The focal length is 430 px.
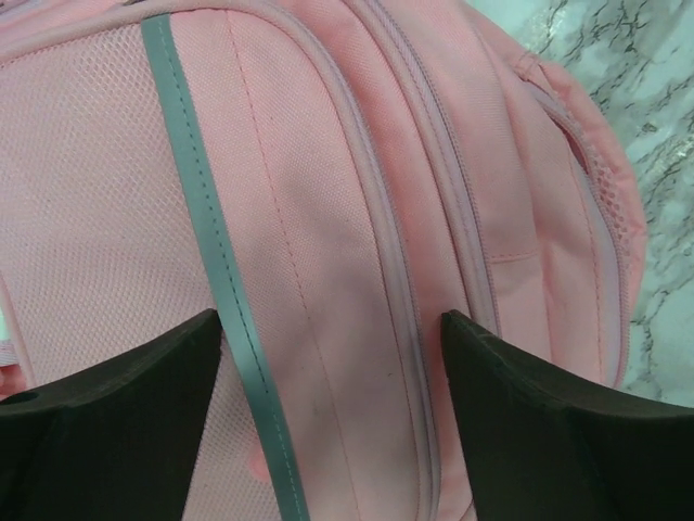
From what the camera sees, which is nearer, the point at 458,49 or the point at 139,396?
the point at 139,396

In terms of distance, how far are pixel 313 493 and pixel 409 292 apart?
8.1cm

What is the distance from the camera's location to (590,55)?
0.225 m

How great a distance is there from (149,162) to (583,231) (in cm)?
15.6

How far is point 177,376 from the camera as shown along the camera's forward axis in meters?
0.111

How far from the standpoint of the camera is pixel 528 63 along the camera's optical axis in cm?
16.8

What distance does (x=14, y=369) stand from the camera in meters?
0.174

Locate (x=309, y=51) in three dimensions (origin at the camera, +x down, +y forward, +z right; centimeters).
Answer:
(-6.8, 13.3, -1.3)

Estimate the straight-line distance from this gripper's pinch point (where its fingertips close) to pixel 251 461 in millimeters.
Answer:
60

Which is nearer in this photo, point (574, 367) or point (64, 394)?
point (64, 394)

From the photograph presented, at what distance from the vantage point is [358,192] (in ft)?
0.434

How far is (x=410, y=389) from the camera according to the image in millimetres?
143

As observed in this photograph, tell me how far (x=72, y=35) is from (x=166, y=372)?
11.5 cm

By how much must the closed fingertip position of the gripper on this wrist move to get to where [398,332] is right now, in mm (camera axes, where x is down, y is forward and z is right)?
(3, -10, 22)

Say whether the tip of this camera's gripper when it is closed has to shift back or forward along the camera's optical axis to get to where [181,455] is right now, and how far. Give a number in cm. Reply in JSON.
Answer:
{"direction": "back", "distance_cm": 3.6}

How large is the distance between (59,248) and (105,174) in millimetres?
33

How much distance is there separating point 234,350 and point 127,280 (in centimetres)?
4.8

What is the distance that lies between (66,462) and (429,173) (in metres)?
0.119

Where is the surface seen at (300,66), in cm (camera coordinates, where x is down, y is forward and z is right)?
(-6.3, 13.4, -1.6)

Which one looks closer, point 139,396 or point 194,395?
point 139,396

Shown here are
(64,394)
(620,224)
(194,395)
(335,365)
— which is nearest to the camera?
(64,394)

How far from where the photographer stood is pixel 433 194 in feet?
0.460

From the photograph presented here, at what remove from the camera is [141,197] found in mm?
142

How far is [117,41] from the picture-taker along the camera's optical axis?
135mm

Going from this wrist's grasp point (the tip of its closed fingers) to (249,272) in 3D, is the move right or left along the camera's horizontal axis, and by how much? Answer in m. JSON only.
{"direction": "left", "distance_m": 0.026}

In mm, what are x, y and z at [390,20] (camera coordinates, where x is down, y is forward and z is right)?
(-82, 140, 14)

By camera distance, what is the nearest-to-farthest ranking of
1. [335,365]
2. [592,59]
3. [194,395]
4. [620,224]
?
[194,395]
[335,365]
[620,224]
[592,59]
